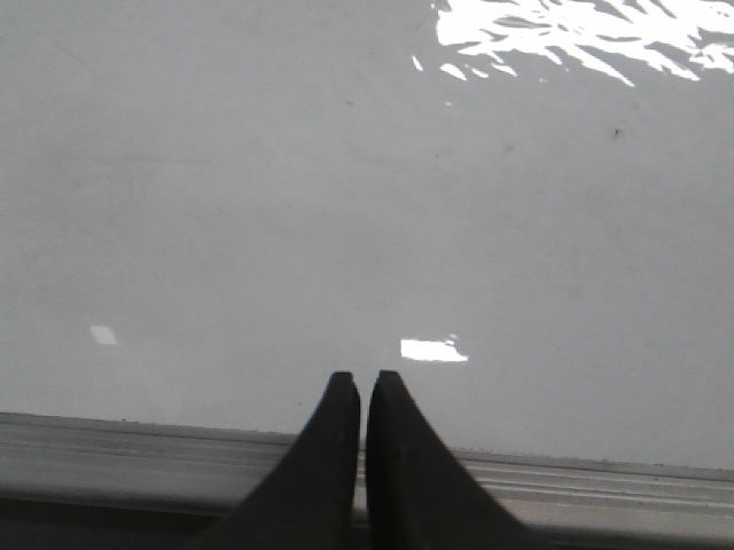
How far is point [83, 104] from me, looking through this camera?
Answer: around 174 mm
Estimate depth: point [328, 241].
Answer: around 168 mm
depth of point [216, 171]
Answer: around 171 mm
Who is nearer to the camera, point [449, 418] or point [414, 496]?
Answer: point [414, 496]
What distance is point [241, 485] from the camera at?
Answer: around 147 mm
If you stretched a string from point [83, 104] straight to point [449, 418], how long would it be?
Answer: around 143 mm
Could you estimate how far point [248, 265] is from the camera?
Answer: around 166 mm
